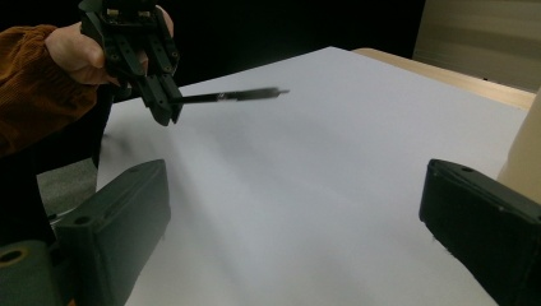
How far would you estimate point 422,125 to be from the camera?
334 mm

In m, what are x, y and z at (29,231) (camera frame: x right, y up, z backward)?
(-0.370, -0.121, -0.424)

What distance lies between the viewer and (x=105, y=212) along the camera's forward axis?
61 mm

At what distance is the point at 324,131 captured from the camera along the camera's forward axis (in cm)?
34.9

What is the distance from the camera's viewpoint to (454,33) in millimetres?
1361

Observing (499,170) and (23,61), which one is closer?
(499,170)

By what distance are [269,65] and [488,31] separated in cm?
124.0

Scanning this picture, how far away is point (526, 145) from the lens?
0.625 ft

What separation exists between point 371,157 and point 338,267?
0.452 ft

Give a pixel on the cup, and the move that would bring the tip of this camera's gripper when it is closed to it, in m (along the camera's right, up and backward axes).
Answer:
[526, 153], offset (0.170, 0.008, -0.079)

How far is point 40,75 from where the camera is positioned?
0.962 ft

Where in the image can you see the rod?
(230, 96)

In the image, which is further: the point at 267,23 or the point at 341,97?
the point at 267,23

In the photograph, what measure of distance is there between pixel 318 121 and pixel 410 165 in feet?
0.433

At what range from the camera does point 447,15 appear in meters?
1.359

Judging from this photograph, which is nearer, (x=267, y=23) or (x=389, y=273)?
(x=389, y=273)

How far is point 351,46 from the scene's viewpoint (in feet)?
3.634

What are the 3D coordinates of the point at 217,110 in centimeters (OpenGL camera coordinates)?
(-8.1, 6.7, -43.5)

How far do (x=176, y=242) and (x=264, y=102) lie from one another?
26.4 centimetres
